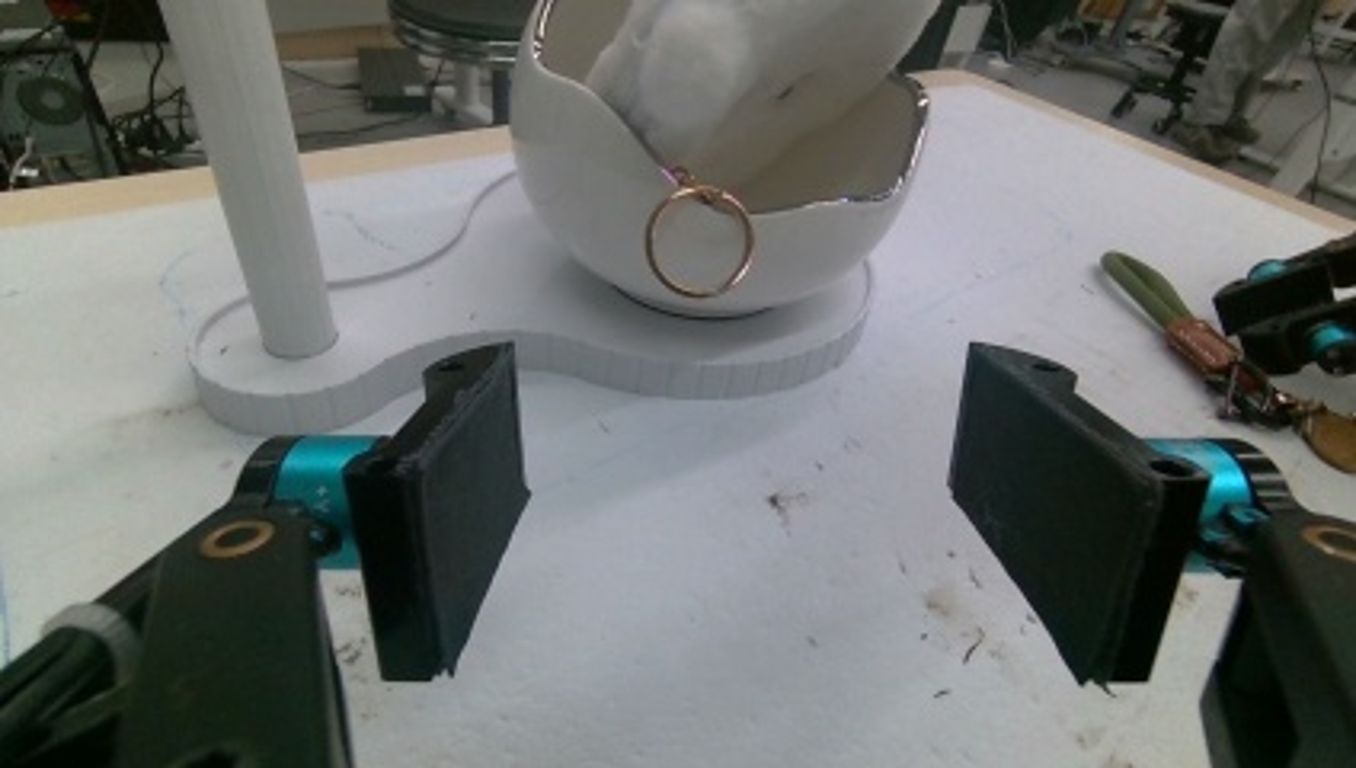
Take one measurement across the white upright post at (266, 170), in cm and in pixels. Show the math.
Physical span ≈ 1.9 cm
Endpoints: (218, 182), (295, 163)
Span in the image = sqrt((295 - 218)^2 + (182 - 163)^2) = 79 px
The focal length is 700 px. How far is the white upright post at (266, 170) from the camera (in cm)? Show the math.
Depth = focal length * physical span / span in the image = 700 * 1.9 / 79 = 16.8 cm
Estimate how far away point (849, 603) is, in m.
0.182
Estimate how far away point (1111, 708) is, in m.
0.170
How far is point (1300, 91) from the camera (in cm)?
255.5
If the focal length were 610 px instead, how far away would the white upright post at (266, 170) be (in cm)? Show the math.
Depth = focal length * physical span / span in the image = 610 * 1.9 / 79 = 14.7 cm
